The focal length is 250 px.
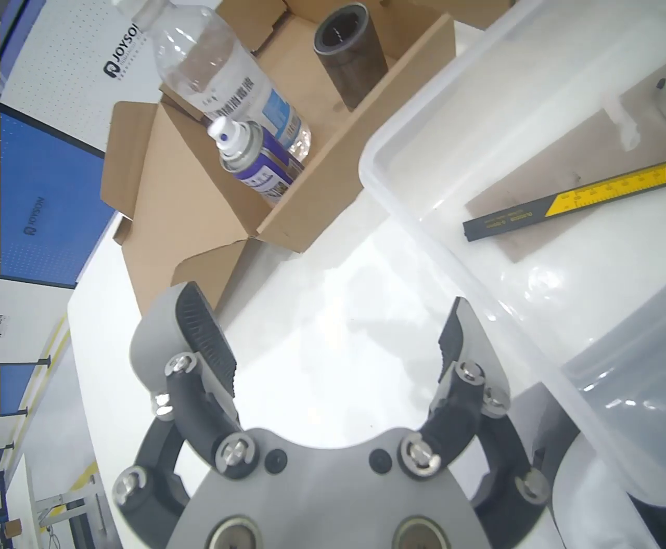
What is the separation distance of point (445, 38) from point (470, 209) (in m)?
0.122

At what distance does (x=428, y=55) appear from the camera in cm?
16.7

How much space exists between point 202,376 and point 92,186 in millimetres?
2775

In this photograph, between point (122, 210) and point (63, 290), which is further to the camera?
point (63, 290)

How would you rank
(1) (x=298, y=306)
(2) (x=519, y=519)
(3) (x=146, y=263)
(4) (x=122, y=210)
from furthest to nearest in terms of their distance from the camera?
1. (4) (x=122, y=210)
2. (3) (x=146, y=263)
3. (1) (x=298, y=306)
4. (2) (x=519, y=519)

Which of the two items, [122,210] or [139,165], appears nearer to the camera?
[139,165]

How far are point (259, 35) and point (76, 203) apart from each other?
8.511ft

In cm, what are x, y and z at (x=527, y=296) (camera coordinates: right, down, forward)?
(13.9, 0.9, 16.8)

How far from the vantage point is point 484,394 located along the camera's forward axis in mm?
79

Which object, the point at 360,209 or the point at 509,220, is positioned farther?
the point at 360,209

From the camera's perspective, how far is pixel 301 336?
9.77 inches

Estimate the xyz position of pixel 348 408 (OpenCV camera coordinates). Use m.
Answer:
(0.018, 0.109, 0.217)

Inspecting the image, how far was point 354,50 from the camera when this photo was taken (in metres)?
0.187

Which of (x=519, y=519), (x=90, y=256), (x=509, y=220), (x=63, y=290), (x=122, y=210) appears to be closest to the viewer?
(x=519, y=519)

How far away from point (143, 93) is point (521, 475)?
100.72 inches

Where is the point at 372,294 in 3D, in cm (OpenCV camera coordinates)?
(4.0, 0.9, 22.1)

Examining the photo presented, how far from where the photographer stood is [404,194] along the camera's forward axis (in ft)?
0.719

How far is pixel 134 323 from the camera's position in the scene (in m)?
0.399

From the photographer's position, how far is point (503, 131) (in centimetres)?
18.9

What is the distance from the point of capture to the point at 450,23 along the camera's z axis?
155 mm

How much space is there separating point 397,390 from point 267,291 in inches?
6.46

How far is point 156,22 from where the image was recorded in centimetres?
14.5

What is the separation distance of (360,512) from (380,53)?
0.294 metres
